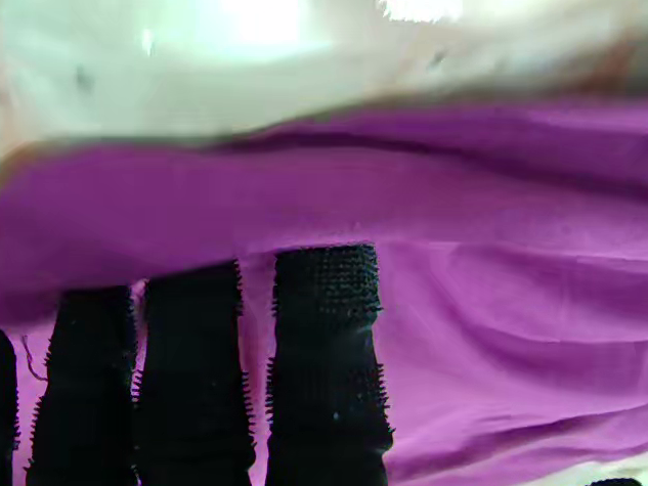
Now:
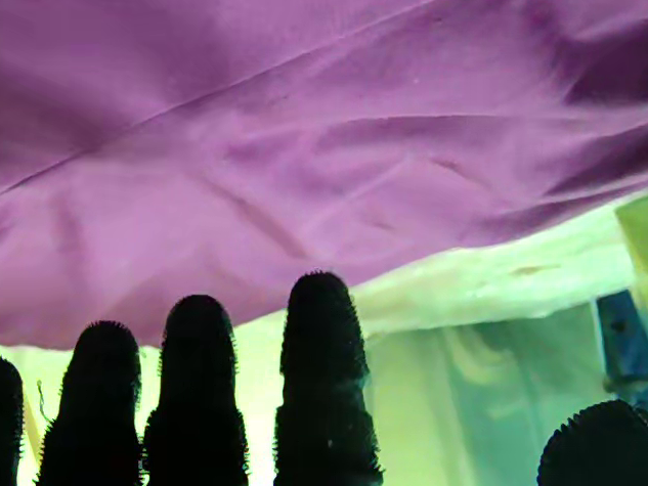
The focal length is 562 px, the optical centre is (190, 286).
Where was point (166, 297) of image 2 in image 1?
hidden
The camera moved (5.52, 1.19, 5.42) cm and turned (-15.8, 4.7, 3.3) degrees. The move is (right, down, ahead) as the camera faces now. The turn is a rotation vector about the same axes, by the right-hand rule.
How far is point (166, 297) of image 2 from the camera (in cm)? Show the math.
Same point in image 1: hidden, so can't triangulate
Depth by eye ≈ 31.6 cm
